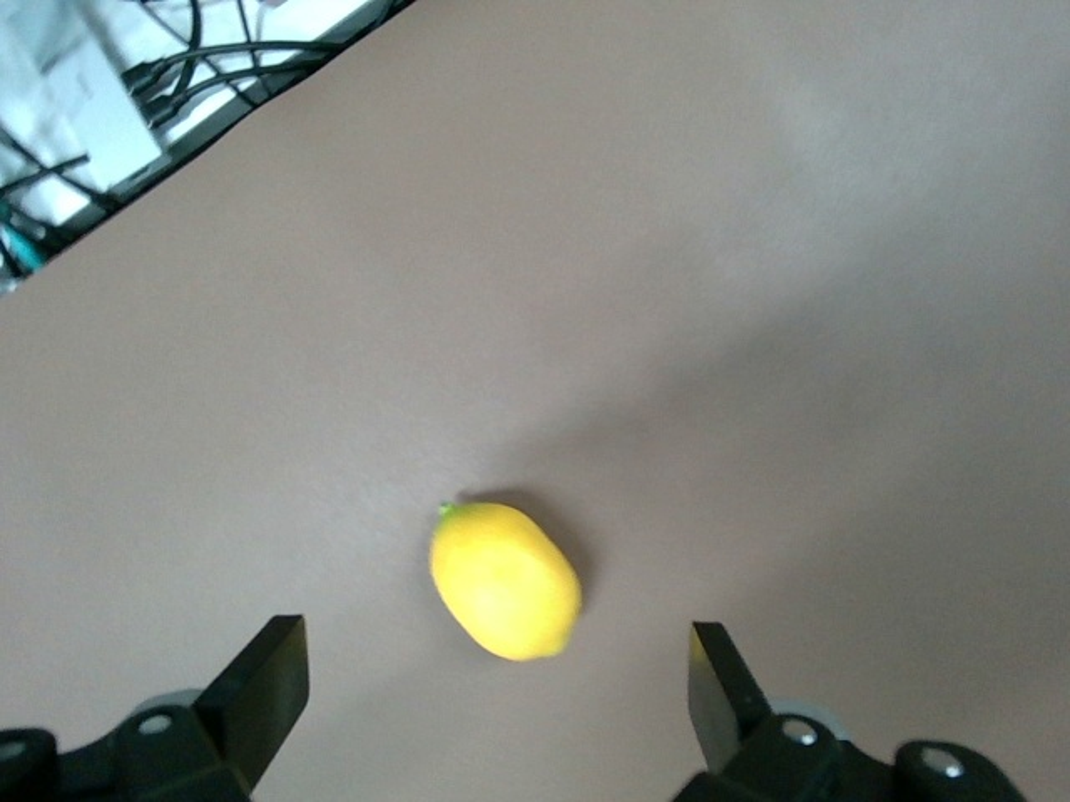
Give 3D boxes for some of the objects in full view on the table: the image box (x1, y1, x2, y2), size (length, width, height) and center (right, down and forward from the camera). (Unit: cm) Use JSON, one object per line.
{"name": "yellow lemon", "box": [430, 503, 582, 660], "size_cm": [8.8, 5.8, 5.4], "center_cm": [-1.5, 8.8, 33.6]}

